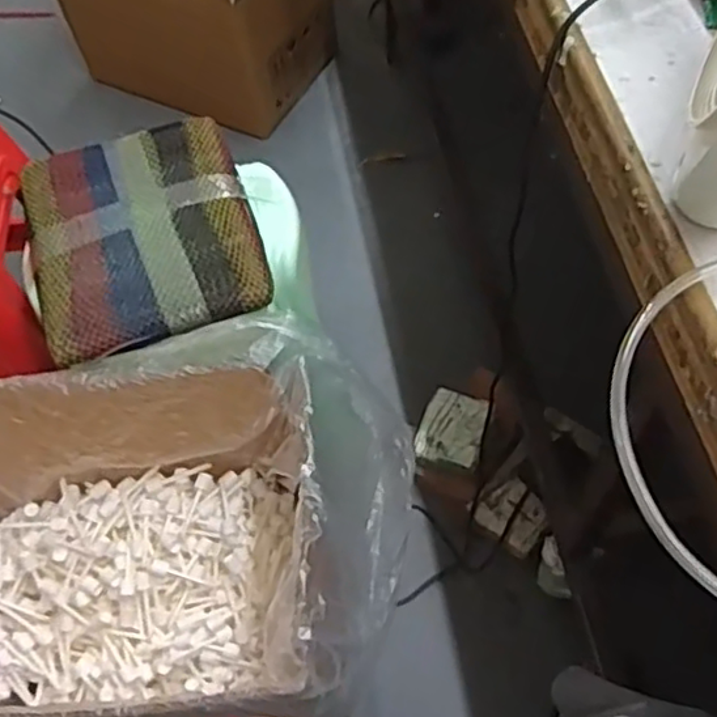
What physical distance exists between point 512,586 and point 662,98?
761mm

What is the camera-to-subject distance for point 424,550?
44.58 inches

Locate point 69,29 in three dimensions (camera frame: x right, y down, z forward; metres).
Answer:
(-0.608, -0.698, 1.677)

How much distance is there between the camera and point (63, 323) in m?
0.826

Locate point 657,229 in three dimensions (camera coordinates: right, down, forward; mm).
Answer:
(208, -88, 512)

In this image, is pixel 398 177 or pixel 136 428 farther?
pixel 398 177

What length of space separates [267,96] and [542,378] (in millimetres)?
973

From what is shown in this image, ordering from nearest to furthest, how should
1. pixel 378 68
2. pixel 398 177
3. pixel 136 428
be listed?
1. pixel 136 428
2. pixel 398 177
3. pixel 378 68

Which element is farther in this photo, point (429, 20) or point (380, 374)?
point (429, 20)

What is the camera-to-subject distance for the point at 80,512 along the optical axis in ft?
3.154

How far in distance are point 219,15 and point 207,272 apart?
820mm

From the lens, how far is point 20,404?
32.00 inches

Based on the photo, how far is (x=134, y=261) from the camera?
86.7cm

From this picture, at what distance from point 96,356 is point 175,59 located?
1.034 meters

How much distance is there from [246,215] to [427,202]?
26.44 inches

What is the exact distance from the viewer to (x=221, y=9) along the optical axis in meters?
1.432

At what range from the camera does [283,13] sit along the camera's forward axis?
1.505m

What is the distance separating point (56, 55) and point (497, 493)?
135.2 cm

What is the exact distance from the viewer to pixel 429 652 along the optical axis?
1.069 m

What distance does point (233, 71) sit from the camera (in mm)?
1546

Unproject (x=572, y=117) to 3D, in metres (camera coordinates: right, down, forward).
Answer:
(0.183, -0.203, 0.635)

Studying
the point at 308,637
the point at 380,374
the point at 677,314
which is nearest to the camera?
the point at 677,314
